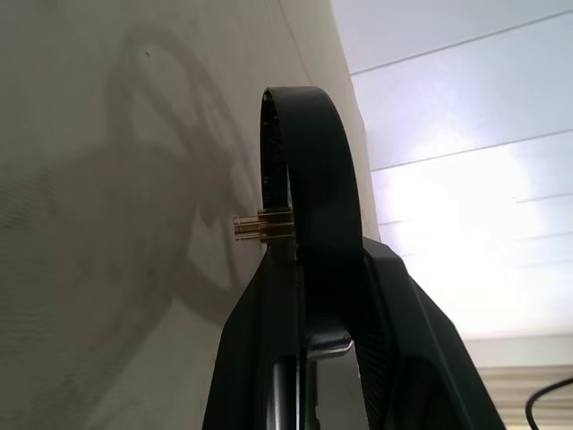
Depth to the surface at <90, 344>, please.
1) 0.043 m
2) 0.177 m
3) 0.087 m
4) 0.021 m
3)
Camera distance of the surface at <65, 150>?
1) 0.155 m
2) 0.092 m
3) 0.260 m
2)
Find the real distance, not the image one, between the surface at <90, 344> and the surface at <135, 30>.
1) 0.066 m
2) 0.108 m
2)
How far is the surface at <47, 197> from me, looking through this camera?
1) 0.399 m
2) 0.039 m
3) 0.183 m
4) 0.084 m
4)
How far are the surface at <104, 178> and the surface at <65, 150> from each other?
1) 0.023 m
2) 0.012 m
2)
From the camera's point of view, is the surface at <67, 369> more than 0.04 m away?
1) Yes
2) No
1)
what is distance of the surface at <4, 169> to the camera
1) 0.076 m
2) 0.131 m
1)
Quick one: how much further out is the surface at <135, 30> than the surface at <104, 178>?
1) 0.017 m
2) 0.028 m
2)
